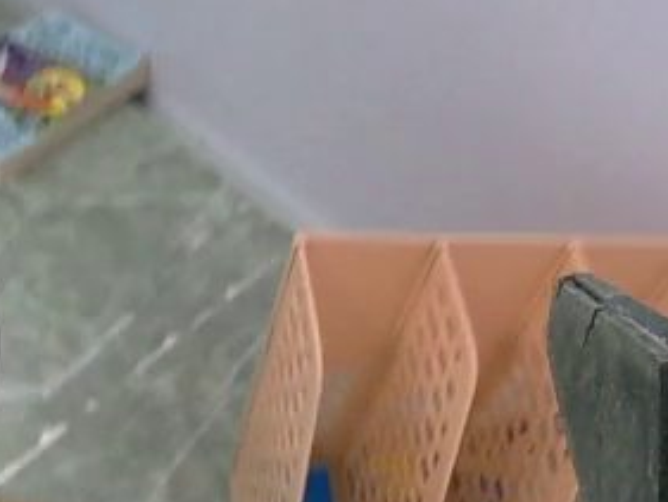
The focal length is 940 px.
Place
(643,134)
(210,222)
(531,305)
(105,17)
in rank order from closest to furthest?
(531,305) → (643,134) → (210,222) → (105,17)

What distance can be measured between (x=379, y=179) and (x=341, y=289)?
0.284 metres

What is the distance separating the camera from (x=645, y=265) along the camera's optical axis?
1.830 ft

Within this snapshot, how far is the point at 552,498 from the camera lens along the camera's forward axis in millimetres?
568

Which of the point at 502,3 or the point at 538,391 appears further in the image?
the point at 502,3

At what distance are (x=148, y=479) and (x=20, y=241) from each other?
0.787 ft

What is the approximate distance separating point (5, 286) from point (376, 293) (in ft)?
1.203

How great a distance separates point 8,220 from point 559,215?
1.511 ft

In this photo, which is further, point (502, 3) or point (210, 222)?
point (210, 222)

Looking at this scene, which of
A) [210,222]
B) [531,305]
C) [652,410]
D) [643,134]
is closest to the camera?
[652,410]

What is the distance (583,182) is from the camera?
66.3 cm

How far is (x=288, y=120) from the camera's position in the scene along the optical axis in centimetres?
83.1

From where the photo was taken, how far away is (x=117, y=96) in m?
0.907

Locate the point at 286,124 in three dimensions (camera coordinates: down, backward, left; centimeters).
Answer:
(-11.4, -83.6, 4.3)

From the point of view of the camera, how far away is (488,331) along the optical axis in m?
0.586

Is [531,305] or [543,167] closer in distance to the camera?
[531,305]

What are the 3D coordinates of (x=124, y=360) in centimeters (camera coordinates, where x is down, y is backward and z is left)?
(8.5, -74.2, 16.5)

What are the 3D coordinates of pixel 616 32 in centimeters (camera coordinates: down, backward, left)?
(-13.7, -58.0, -17.7)

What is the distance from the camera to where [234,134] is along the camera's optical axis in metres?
0.895

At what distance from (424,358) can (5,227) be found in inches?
16.83

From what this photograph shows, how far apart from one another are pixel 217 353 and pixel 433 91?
0.272 m

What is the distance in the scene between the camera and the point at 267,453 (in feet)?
1.882

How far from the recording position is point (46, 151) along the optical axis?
85.1 centimetres
